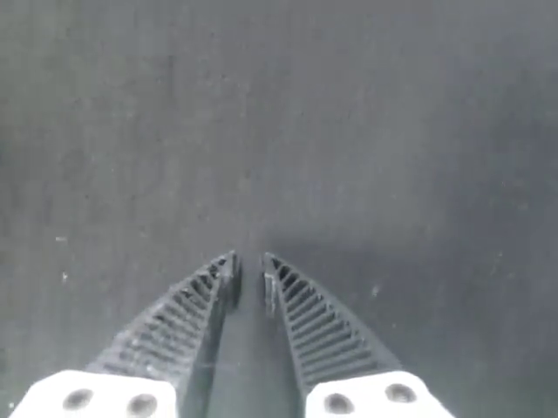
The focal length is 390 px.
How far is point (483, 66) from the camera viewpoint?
148mm

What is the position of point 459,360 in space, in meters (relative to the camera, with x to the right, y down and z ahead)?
(0.062, 0.052, 0.134)

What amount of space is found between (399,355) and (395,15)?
0.405 feet

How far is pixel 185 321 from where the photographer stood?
0.098m

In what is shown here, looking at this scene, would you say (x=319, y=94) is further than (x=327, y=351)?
Yes

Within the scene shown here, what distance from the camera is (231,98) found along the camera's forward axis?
0.145 metres

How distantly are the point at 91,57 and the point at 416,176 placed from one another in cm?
12.7

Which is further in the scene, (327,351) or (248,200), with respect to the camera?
(248,200)

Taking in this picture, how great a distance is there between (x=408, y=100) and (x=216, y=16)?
78mm

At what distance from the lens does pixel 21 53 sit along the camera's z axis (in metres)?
0.147

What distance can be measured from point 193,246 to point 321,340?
0.059 metres

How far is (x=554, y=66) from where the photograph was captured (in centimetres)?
14.8

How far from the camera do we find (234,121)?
0.144m

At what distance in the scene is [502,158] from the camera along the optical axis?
145mm

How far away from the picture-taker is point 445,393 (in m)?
0.132

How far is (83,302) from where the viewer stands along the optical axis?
5.20 inches

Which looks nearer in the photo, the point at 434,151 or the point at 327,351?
the point at 327,351

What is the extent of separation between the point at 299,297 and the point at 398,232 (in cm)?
5.2

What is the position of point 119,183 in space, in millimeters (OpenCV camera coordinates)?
(-53, -8, 137)

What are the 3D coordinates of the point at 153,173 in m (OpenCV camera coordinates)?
(-0.042, -0.011, 0.138)
